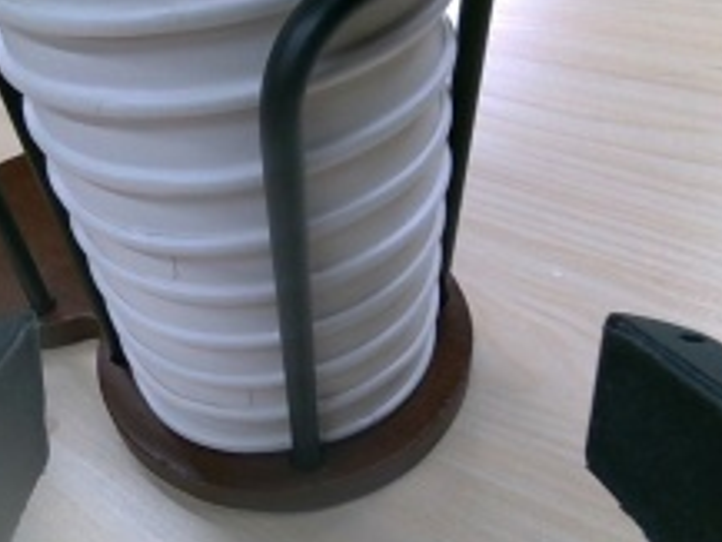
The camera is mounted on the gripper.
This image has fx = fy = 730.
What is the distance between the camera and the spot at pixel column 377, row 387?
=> 17.3 centimeters
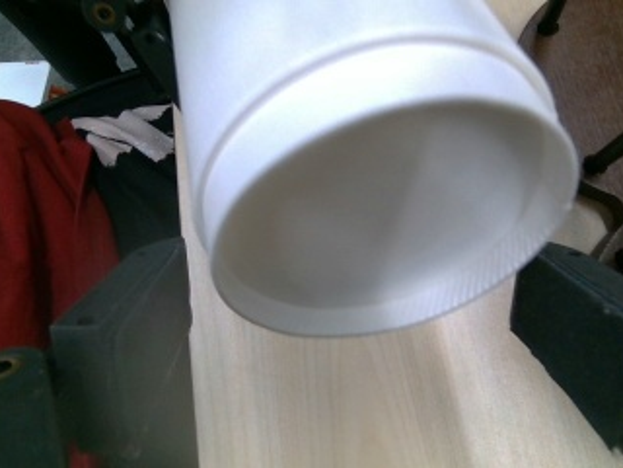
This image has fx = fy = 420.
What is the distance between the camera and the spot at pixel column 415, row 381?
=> 16.8 centimeters
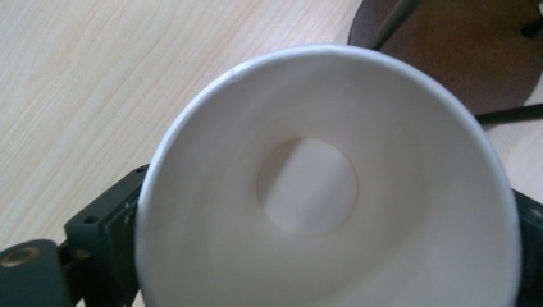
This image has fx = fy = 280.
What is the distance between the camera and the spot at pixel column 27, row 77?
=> 19.0 centimeters
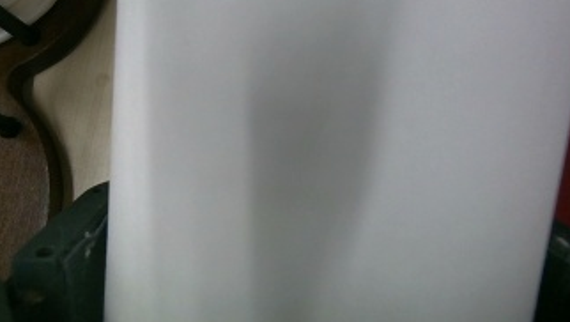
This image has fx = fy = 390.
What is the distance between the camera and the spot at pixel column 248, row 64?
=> 4.9 centimeters
